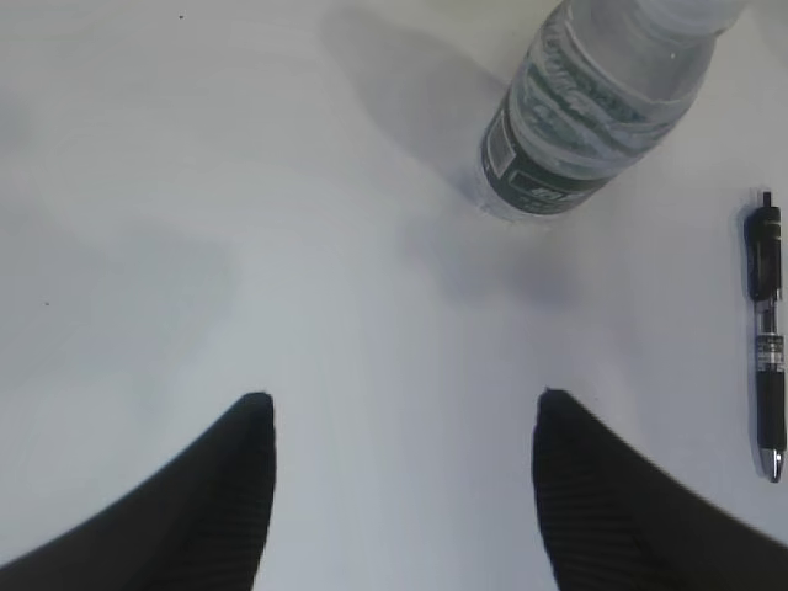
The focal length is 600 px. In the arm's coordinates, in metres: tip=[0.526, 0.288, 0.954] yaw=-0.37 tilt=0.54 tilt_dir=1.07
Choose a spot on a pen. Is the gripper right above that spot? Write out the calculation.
Pen: at (761, 227)
Going straight down, the gripper lands at: (372, 400)
Error right in the picture ≈ 0.191 m
Error up in the picture ≈ 0.086 m
Picture right, in the arm's axes = (cos(yaw), sin(yaw)) = (cos(-0.37), sin(-0.37)) = (0.932, -0.362)
Picture up, in the arm's axes = (-sin(yaw), cos(yaw)) = (0.362, 0.932)
Move = error right × picture right + error up × picture up = 0.191 × (0.932, -0.362) + 0.086 × (0.362, 0.932) = (0.209, 0.011) m
Target = tip + move = (0.526, 0.288) + (0.209, 0.011) = (0.735, 0.299) m
Distance to move = √(0.209² + 0.011²) = 0.209 m
Lined up (within 0.02 m)? 0.209 ≥ 0.02, so no
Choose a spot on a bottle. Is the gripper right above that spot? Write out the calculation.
Bottle: at (611, 73)
Going straight down, the gripper lands at: (372, 400)
Error right in the picture ≈ 0.064 m
Error up in the picture ≈ 0.100 m
Picture right, in the arm's axes = (cos(yaw), sin(yaw)) = (cos(-0.37), sin(-0.37)) = (0.932, -0.362)
Picture up, in the arm's axes = (-sin(yaw), cos(yaw)) = (0.362, 0.932)
Move = error right × picture right + error up × picture up = 0.064 × (0.932, -0.362) + 0.100 × (0.362, 0.932) = (0.096, 0.070) m
Target = tip + move = (0.526, 0.288) + (0.096, 0.070) = (0.622, 0.358) m
Distance to move = √(0.096² + 0.070²) = 0.119 m
Lined up (within 0.02 m)? 0.119 ≥ 0.02, so no
